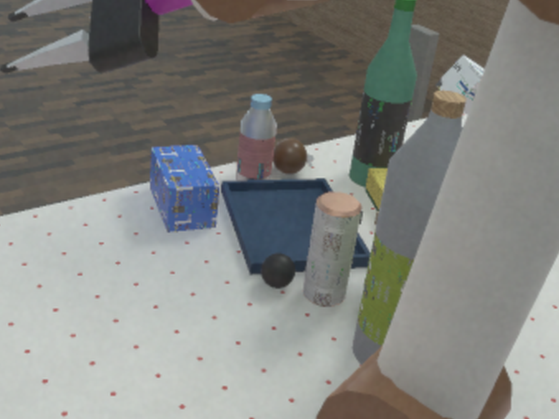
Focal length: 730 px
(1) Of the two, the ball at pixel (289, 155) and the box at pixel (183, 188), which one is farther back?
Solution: ball
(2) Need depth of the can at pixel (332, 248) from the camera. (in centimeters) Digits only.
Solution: 84
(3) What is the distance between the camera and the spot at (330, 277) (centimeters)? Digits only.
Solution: 86
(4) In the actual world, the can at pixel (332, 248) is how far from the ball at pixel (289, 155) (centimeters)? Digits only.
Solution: 32
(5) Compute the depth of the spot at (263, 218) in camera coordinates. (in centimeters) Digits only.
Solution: 104
